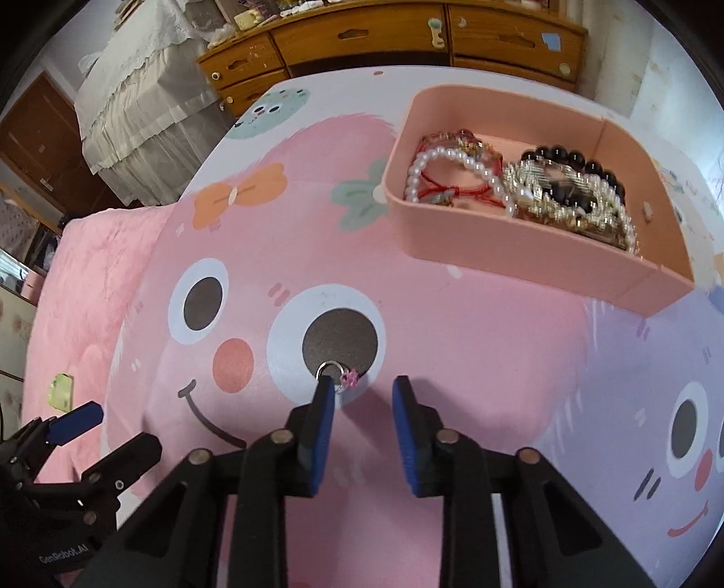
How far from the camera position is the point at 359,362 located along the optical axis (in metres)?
0.139

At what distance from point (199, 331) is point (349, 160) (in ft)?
0.553

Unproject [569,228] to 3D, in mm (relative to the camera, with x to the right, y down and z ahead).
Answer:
(101, -41, 103)

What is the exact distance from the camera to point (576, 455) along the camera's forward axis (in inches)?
3.76

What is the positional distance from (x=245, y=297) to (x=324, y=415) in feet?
0.362

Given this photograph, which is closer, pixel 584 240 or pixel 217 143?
pixel 584 240

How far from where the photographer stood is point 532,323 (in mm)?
124

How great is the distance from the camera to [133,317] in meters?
0.198

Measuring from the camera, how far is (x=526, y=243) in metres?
0.103

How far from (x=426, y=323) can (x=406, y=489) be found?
0.084 m

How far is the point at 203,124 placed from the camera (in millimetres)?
791

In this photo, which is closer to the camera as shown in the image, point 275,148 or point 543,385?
point 543,385

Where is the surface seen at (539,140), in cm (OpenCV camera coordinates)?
(13.6, -13.2, 15.1)

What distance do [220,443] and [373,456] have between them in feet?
0.312

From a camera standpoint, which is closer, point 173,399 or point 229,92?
point 173,399

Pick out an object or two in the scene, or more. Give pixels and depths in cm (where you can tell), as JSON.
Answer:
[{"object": "pink stone", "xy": [337, 374]}, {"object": "black bead bracelet", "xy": [576, 159]}, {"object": "red cord bracelet", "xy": [446, 192]}, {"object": "peach-pink rectangular cardboard tray", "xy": [534, 253], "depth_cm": 10.7}, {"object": "white pearl bracelet", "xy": [453, 170]}]

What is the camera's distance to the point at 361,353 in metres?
0.140

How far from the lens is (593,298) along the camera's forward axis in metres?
0.118
